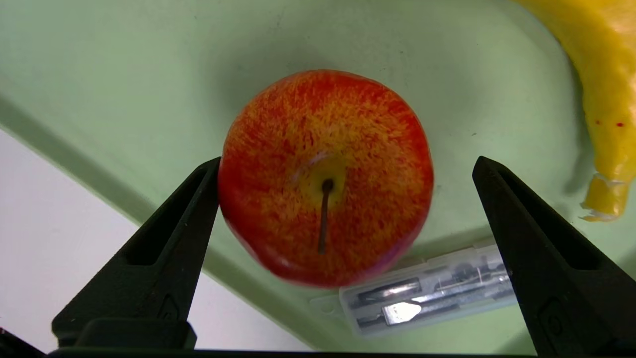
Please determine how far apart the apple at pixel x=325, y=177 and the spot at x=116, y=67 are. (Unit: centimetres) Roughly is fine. 13 centimetres
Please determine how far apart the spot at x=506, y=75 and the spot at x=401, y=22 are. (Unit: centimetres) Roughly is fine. 6 centimetres
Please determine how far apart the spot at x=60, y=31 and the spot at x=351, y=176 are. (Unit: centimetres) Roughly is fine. 17 centimetres
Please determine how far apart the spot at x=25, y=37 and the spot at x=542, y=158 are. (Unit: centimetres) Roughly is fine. 26 centimetres
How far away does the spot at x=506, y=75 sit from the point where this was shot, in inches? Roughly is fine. 6 inches
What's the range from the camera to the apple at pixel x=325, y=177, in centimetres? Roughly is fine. 9 centimetres
